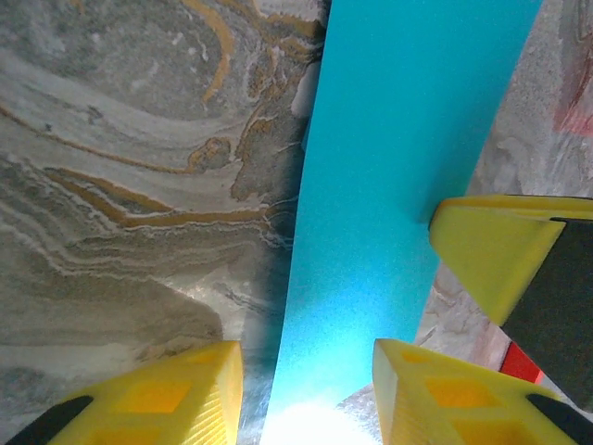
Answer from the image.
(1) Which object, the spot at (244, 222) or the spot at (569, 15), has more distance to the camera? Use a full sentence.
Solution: Of the two, the spot at (244, 222) and the spot at (569, 15), the farther is the spot at (569, 15).
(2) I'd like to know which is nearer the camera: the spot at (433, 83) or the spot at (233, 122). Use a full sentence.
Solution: For the spot at (433, 83) versus the spot at (233, 122), closer to the camera is the spot at (233, 122).
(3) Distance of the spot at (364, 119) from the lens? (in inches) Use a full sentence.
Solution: The camera is separated from the spot at (364, 119) by 3.8 inches.
